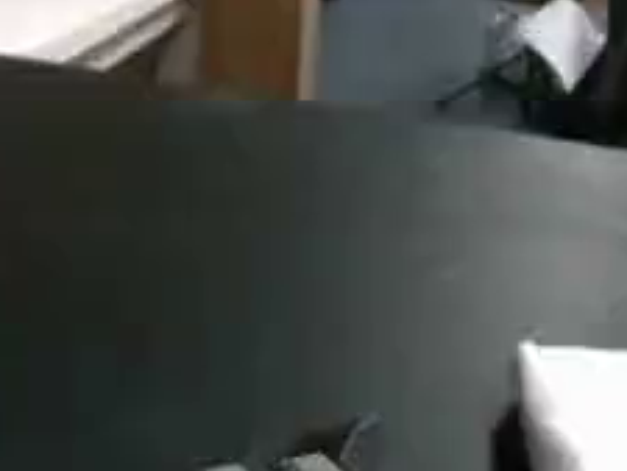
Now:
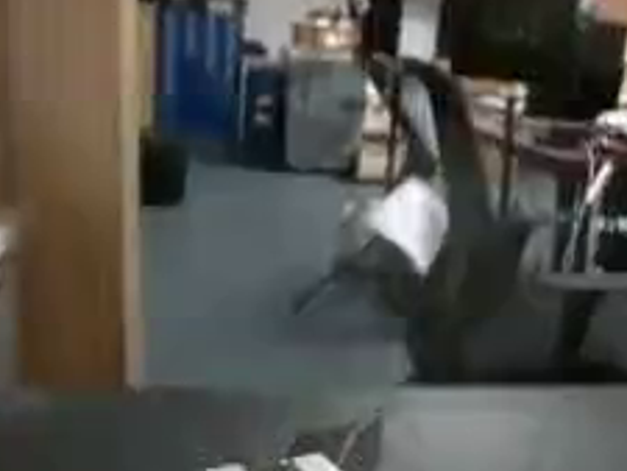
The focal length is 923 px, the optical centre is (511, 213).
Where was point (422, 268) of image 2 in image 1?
[568, 83]
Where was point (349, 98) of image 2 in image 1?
out of view
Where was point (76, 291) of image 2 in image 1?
[253, 37]
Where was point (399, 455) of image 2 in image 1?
[586, 193]
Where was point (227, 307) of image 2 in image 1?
[370, 101]
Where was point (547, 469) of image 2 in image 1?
out of view
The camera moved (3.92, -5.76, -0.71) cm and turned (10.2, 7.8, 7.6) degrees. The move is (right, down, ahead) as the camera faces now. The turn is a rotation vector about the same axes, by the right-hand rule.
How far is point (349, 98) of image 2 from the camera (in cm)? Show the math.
Match in image 1: out of view, so can't triangulate
Depth by eye ≈ 601.8 cm
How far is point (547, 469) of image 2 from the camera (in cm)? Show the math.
Match in image 1: out of view, so can't triangulate
Depth by eye ≈ 51.6 cm
